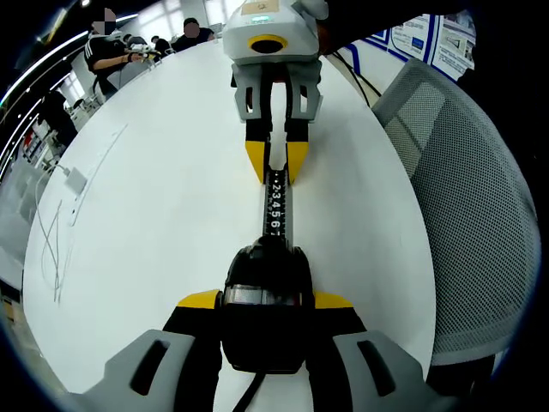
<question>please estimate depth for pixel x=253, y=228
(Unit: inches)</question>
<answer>Its depth is about 7.1 in.</answer>
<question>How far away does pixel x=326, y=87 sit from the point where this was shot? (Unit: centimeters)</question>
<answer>Looks like 31.0 cm.</answer>
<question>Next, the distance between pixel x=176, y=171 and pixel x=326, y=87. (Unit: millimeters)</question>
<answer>Straight line: 334 mm.</answer>
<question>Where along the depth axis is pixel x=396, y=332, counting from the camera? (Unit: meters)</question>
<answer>Its depth is about 0.122 m.</answer>
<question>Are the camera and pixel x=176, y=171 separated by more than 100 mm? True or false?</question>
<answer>true</answer>
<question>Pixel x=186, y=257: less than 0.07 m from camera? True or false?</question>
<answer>false</answer>
